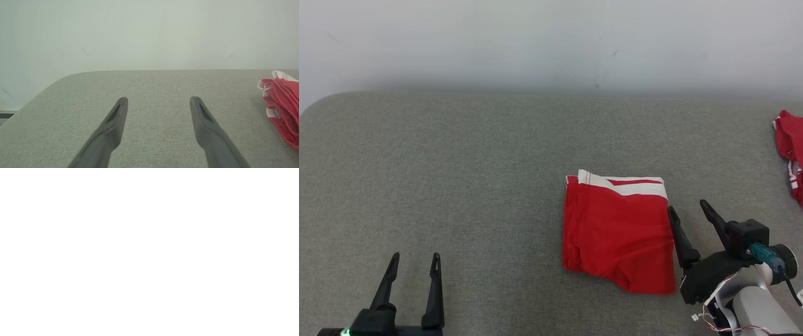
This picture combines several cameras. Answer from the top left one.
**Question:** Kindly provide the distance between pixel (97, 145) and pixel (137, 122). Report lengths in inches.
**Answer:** 7.6 inches.

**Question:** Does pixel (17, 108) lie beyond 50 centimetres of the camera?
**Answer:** Yes.

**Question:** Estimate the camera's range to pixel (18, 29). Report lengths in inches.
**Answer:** 25.3 inches.

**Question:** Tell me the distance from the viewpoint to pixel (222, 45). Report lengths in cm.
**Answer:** 60.2 centimetres.

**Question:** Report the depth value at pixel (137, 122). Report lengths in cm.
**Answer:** 26.2 centimetres.

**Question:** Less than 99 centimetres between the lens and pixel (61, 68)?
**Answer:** Yes.

